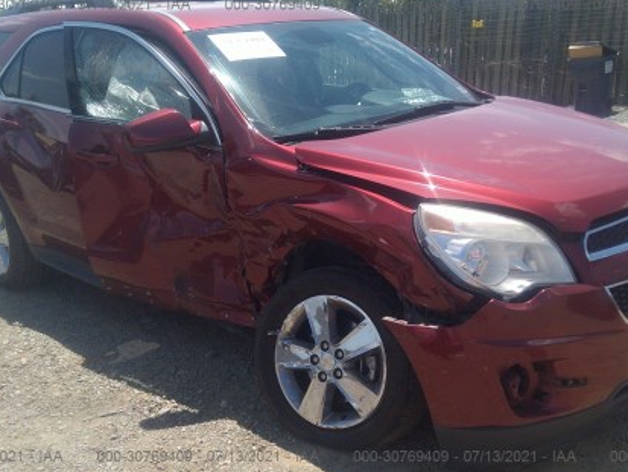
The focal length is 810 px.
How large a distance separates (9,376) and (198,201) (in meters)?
1.58

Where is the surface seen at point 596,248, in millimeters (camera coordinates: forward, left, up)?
(2984, -1048, -48)

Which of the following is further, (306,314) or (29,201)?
(29,201)

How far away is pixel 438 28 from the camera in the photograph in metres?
17.3

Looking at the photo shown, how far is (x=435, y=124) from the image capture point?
3.83 meters

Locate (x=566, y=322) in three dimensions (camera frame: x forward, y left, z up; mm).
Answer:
(2838, -892, -303)

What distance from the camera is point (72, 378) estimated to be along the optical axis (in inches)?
175

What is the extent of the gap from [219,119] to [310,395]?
52.7 inches

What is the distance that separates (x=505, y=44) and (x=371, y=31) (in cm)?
1186

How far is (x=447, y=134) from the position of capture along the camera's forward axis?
143 inches

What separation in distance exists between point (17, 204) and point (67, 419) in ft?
6.38

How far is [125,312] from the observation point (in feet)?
17.7

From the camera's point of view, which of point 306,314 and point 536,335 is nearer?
point 536,335

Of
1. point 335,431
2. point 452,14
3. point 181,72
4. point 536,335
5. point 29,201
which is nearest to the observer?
point 536,335

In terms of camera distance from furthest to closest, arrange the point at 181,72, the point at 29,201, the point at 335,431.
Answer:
1. the point at 29,201
2. the point at 181,72
3. the point at 335,431

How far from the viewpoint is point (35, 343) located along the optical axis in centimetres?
498

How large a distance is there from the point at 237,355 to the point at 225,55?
1628 millimetres

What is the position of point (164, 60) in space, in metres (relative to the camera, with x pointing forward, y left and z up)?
(4.17, 0.75, 0.88)

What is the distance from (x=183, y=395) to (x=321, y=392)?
101cm

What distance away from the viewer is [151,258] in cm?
427

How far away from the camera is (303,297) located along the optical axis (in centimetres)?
344

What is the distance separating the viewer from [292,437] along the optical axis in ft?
11.9

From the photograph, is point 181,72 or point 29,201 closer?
point 181,72
